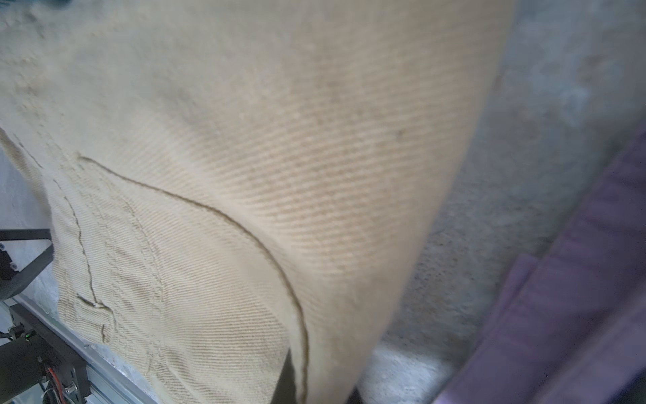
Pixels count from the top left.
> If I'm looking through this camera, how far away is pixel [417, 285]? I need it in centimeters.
9.9
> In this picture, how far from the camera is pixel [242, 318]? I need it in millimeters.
112
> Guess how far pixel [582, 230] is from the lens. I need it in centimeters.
7.0
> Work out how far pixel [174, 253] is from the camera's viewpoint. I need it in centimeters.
11.7
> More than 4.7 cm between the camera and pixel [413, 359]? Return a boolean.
true
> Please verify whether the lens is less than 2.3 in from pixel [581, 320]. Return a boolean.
false
